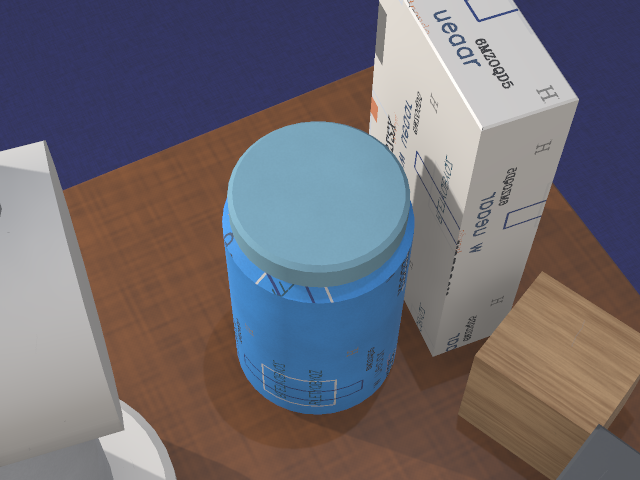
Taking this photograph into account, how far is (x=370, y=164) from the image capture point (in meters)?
0.436

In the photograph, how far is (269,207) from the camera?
0.425 m

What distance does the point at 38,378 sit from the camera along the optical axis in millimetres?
292

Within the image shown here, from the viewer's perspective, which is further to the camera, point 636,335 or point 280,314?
point 636,335

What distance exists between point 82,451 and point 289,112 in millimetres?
276

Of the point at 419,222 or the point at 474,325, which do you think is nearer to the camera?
the point at 419,222

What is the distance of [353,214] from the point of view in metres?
0.424

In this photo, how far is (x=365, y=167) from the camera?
0.435m

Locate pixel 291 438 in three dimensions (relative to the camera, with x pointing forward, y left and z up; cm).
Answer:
(51.6, 1.3, -9.2)

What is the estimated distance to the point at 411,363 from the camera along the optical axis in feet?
1.762

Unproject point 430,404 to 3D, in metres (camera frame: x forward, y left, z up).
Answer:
(0.526, -0.052, -0.078)

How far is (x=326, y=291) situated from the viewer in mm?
425

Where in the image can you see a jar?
[317,264]

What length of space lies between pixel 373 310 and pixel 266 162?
7.3 centimetres

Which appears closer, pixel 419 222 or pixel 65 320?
pixel 65 320

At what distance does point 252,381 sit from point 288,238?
0.123m

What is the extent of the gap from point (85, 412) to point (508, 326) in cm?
22.6

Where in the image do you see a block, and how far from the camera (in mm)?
[551, 375], 466 mm

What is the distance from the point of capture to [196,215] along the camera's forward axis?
1.907 feet
